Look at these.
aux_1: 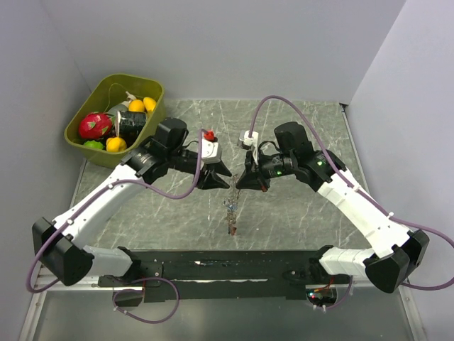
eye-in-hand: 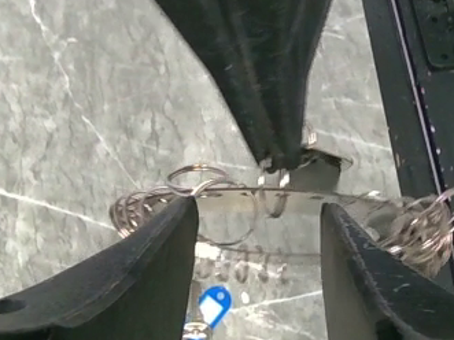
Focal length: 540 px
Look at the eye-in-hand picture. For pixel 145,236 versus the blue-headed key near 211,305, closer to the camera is pixel 145,236.
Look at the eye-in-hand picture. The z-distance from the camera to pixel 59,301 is 82 mm.
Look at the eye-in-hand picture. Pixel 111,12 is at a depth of 524 mm.
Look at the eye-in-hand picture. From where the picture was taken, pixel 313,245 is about 423 mm away.
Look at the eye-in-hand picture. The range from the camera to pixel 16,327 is 65 mm.
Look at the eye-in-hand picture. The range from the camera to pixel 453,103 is 450 mm.
